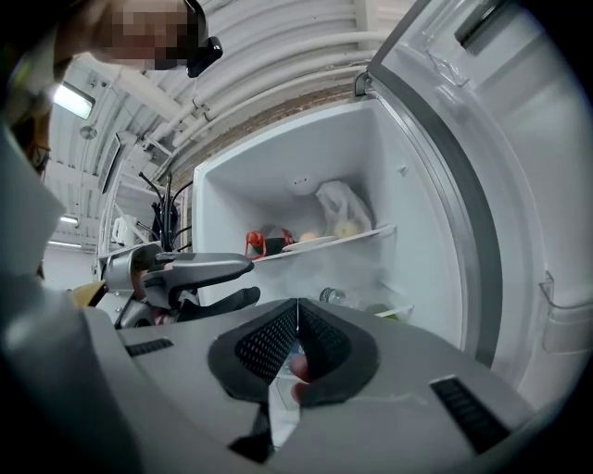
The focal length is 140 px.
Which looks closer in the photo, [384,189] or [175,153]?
[384,189]

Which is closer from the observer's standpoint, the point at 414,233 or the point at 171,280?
the point at 171,280

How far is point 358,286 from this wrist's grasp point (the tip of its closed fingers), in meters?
0.535

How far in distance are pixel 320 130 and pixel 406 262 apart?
0.352 m

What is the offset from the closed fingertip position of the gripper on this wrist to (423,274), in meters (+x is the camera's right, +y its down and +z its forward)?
(0.253, 0.026, 0.107)

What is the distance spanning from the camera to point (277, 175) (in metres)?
0.370

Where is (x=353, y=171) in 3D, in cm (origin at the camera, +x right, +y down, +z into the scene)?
(17.4, -19.3, 39.9)

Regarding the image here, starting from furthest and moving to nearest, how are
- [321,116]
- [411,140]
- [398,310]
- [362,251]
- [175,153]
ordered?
[175,153] → [362,251] → [398,310] → [321,116] → [411,140]

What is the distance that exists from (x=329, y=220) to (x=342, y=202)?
0.085 meters

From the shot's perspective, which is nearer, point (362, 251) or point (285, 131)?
point (285, 131)

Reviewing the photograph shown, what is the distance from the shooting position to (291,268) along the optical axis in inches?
25.02

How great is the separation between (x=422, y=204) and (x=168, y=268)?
0.339 meters

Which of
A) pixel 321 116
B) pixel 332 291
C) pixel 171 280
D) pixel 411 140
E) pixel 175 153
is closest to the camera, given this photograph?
pixel 171 280

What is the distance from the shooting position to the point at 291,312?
9.5 cm

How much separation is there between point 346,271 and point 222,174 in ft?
1.845

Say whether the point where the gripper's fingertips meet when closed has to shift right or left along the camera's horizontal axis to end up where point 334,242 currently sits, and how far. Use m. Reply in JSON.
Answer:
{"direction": "right", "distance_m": 0.094}

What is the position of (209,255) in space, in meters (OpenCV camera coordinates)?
(-0.085, 0.022, 0.123)

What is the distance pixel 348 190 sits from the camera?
1.361 ft

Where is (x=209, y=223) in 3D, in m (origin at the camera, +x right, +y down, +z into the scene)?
(-0.203, -0.024, 0.295)

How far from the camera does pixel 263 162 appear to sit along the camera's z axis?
0.312 m

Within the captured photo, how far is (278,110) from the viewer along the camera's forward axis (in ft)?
3.206

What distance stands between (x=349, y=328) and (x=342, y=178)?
446 mm

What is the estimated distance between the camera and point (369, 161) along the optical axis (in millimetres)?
331

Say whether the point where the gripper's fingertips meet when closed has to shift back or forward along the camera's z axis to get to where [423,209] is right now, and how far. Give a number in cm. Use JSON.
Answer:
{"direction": "forward", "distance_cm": 7.6}

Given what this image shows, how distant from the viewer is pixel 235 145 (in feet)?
0.902

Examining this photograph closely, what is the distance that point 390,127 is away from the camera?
189mm

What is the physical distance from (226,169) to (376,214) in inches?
17.34
